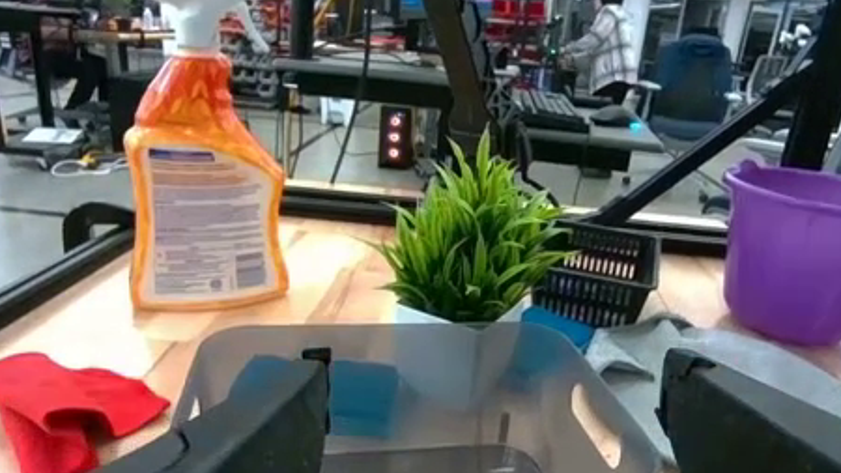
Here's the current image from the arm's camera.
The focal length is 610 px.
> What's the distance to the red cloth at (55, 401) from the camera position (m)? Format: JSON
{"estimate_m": 0.322}
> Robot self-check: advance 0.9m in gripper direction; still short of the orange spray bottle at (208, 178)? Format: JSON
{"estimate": false}
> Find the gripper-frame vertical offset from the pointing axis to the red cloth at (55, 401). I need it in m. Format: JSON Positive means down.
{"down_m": 0.120}
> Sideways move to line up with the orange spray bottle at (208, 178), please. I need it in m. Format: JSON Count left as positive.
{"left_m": 0.195}
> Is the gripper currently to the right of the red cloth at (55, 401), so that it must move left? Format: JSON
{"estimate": true}
